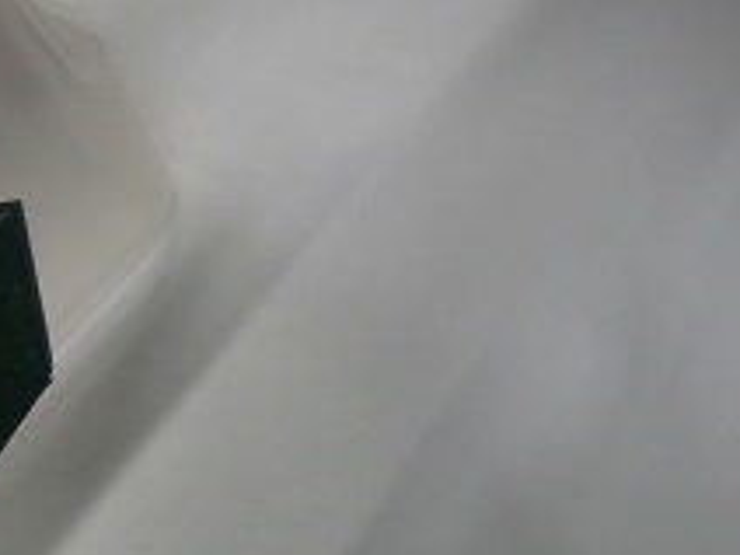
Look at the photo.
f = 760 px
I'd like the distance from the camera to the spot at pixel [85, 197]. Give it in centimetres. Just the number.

17.1

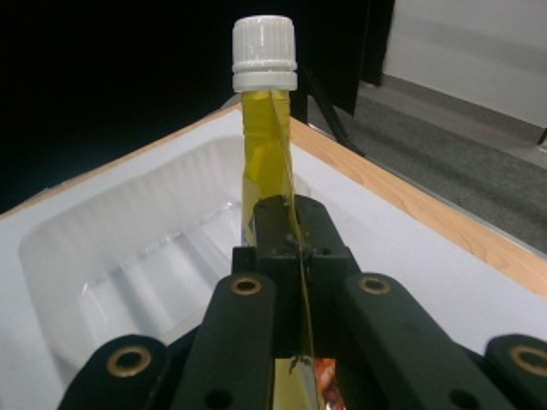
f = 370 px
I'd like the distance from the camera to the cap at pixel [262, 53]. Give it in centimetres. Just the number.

10.8

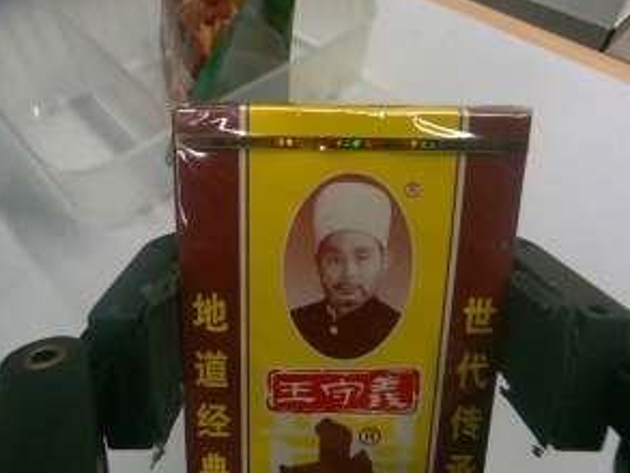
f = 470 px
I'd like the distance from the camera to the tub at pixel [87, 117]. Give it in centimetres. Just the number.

31.1

